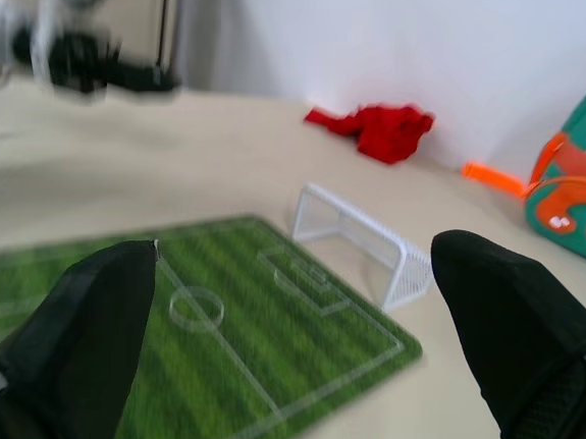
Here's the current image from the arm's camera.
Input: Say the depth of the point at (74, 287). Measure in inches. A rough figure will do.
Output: 3 in
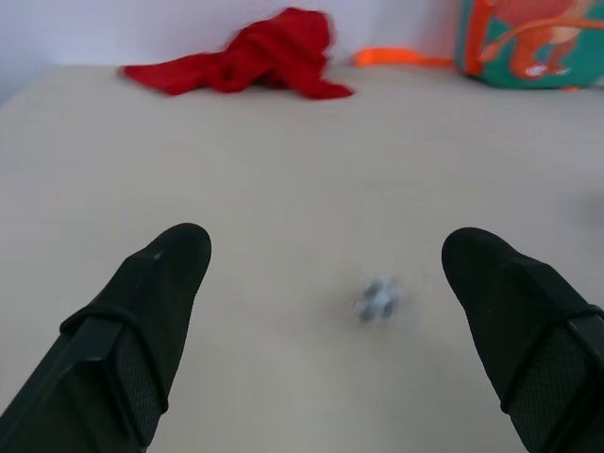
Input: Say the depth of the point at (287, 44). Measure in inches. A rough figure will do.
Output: 20 in
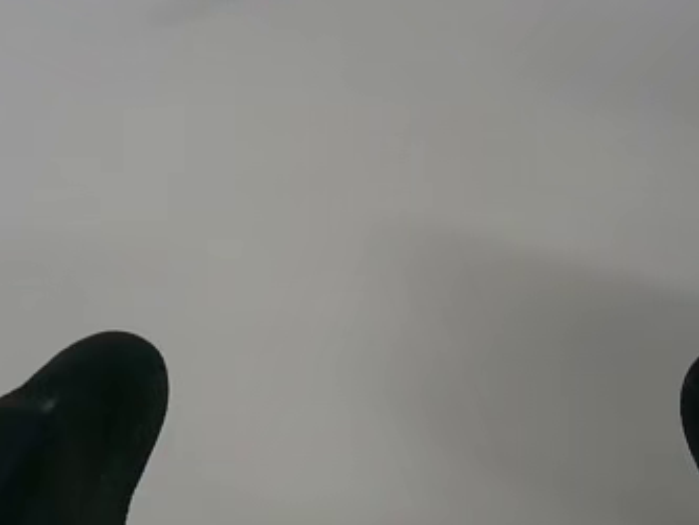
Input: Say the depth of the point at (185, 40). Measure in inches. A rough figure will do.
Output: 12 in
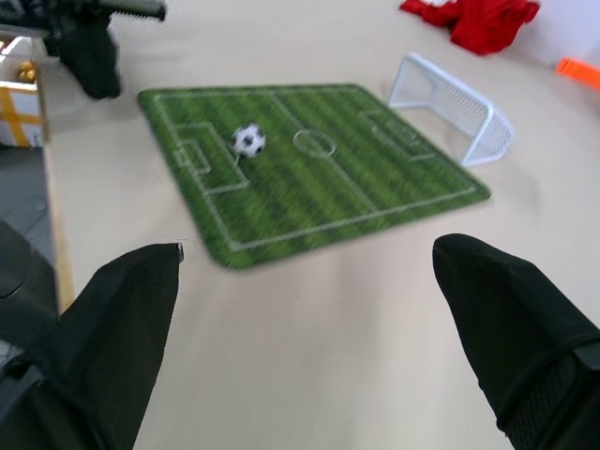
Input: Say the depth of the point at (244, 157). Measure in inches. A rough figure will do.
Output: 11 in
